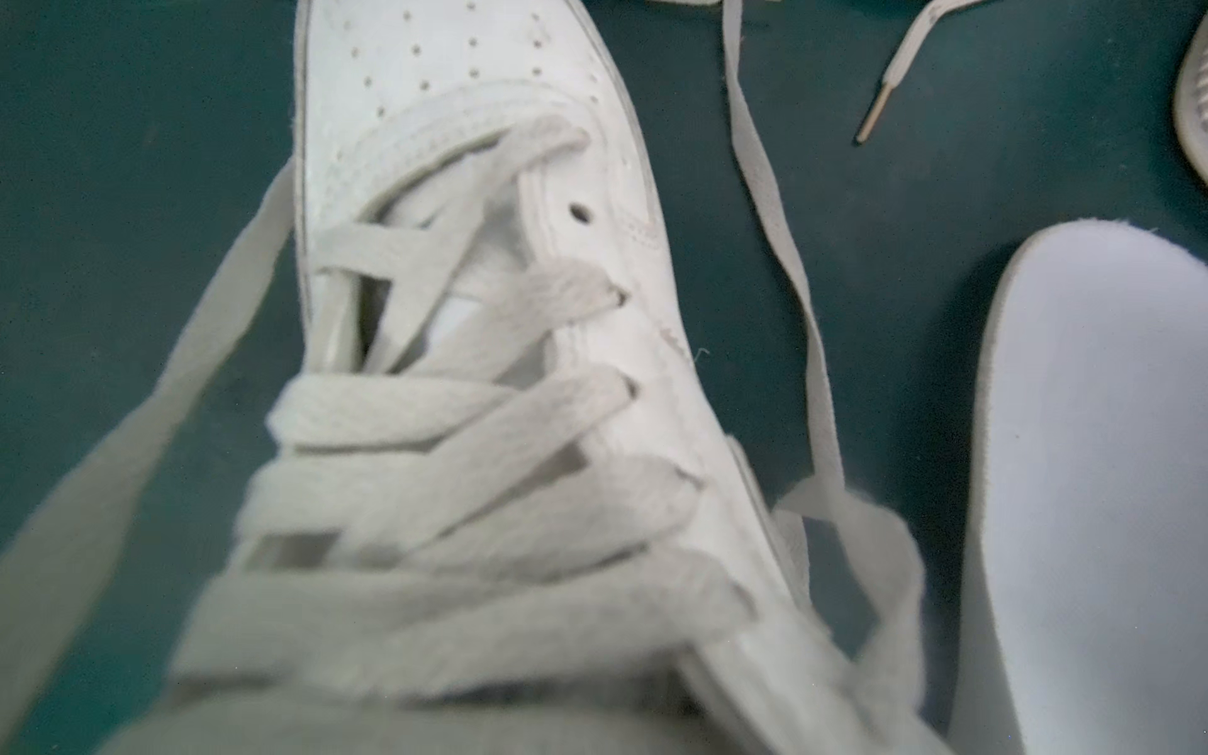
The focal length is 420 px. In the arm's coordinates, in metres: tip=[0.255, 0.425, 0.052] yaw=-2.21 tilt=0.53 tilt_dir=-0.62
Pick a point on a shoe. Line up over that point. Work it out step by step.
Shoe: pixel (1084, 599)
Spot straight below the gripper: (631, 551)
Gap right in the picture ≈ 0.124 m
Gap up in the picture ≈ -0.006 m
Picture right, in the arm's axes = (cos(yaw), sin(yaw)) = (cos(-2.21), sin(-2.21)) = (-0.597, -0.803)
Picture up, in the arm's axes = (-sin(yaw), cos(yaw)) = (0.803, -0.597)
Move = gap right × picture right + gap up × picture up = 0.124 × (-0.597, -0.803) + (-0.006) × (0.803, -0.597) = (-0.079, -0.096) m
New position = tip + move = (0.255, 0.425) + (-0.079, -0.096) = (0.176, 0.329) m
Length of the move = √((-0.079)² + (-0.096)²) = 0.124 m
Lined up to begin with (within 0.02 m)? 0.124 ≥ 0.02, so no
